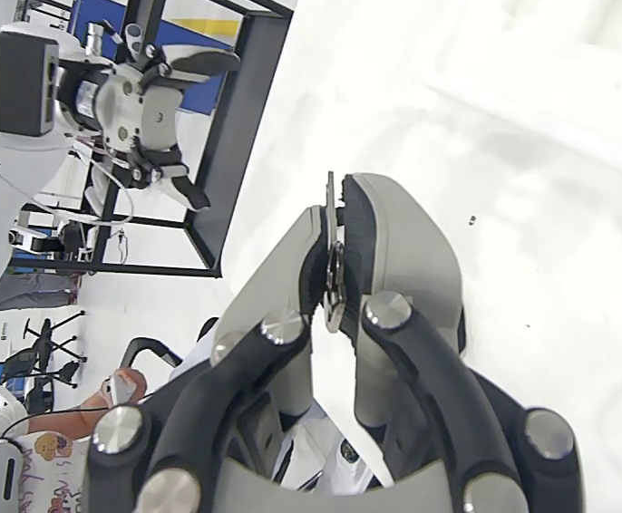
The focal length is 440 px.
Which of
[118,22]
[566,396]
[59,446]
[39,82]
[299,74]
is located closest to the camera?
[39,82]

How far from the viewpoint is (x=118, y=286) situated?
3231 millimetres

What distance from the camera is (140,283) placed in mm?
2846

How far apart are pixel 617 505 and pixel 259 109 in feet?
3.577

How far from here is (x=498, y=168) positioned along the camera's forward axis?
37.4 cm

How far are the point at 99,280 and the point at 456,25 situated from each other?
12.478 feet

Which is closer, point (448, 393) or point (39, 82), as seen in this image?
point (448, 393)

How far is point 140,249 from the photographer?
286.8 cm

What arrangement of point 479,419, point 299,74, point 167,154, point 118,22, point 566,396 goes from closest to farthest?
point 479,419 < point 566,396 < point 167,154 < point 299,74 < point 118,22

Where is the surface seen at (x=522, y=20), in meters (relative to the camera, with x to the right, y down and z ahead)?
(0.174, -0.196, 0.322)

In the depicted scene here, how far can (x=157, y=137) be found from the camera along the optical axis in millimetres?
372

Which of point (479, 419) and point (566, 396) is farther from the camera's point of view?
point (566, 396)

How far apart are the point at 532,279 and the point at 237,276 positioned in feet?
1.694

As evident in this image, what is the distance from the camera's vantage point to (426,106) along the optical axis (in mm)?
444

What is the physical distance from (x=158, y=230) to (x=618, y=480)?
8.608ft

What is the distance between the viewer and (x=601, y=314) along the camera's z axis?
0.301m

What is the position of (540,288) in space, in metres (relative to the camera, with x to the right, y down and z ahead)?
(0.184, 0.026, 0.339)

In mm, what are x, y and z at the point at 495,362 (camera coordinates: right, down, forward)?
(156, 90, 370)

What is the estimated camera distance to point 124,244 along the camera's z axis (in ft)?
10.036

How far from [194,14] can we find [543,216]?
2772 mm

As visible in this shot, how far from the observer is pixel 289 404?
90 mm

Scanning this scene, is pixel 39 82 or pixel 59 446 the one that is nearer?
pixel 39 82

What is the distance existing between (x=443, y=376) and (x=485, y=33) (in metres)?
0.373
